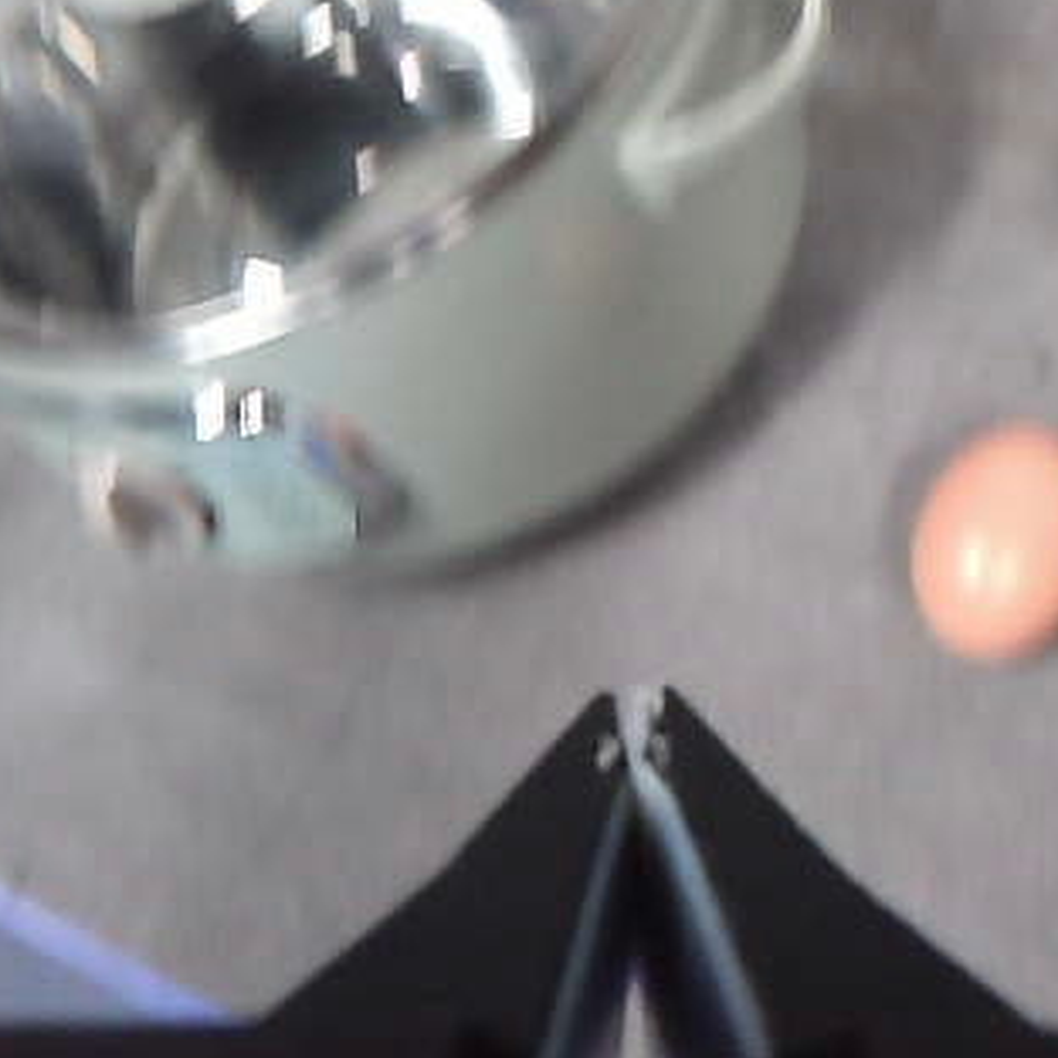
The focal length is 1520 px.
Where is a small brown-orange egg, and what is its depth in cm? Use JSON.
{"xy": [1005, 540], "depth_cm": 36.7}
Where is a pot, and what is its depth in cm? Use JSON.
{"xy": [334, 120], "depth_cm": 52.9}
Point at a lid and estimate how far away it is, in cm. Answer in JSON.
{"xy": [215, 93], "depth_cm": 51.6}
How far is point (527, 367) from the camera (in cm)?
37.8
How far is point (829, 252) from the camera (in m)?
0.475
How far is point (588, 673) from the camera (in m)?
0.427
